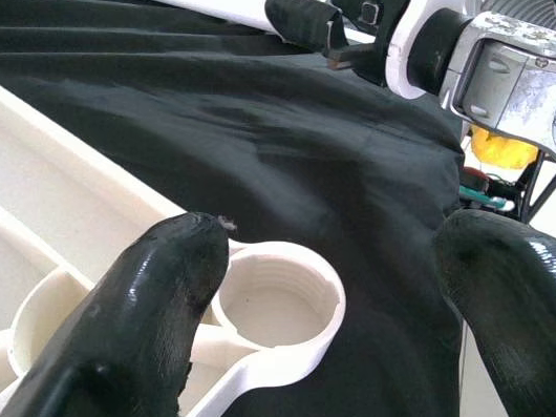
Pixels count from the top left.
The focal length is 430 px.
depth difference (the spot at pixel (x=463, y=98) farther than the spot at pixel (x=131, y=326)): 17.1cm
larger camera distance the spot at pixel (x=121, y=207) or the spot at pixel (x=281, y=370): The spot at pixel (x=121, y=207)
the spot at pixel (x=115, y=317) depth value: 6.2cm
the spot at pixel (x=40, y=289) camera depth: 17.6cm
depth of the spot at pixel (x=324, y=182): 29.2cm
